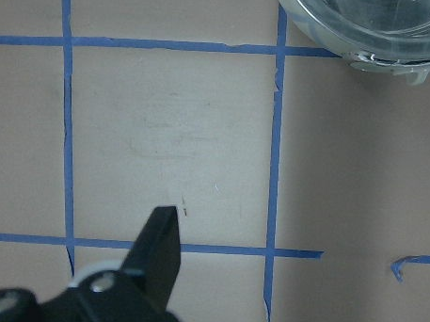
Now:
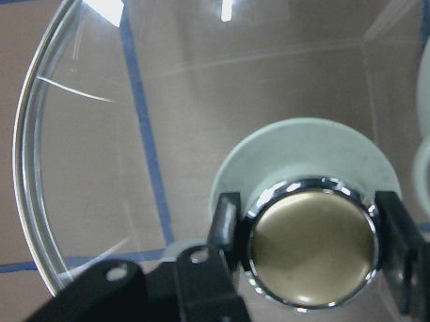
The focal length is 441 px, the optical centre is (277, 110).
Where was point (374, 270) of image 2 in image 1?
moved
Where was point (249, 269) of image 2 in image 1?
moved
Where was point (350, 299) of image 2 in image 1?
moved
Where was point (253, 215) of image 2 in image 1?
moved
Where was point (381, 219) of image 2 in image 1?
on the gripper
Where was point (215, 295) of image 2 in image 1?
on the gripper
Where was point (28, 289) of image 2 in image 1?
out of view
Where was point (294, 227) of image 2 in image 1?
out of view
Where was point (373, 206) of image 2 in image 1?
moved
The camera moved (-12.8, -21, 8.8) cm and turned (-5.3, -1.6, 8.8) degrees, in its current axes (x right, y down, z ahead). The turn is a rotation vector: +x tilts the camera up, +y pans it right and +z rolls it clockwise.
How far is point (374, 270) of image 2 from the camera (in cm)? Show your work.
Same point in image 1: it moved, so can't triangulate
Estimated depth ≈ 12.8 cm
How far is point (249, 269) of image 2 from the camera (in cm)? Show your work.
Same point in image 1: it moved, so can't triangulate
Estimated depth ≈ 13.0 cm
